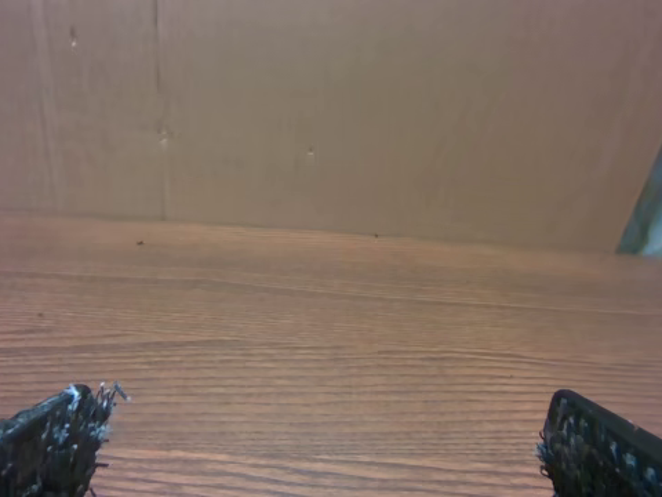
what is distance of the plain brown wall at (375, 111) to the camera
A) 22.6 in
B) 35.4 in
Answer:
A)
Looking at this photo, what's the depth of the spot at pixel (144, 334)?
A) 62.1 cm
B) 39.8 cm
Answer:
B)
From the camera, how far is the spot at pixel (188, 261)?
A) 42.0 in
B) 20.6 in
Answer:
B)
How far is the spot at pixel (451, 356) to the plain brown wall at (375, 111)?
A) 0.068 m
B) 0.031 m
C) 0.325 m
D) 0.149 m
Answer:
C)
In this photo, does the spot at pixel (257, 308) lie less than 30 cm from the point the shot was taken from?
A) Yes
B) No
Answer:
B)
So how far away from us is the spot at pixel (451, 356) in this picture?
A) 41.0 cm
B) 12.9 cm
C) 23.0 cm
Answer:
A)
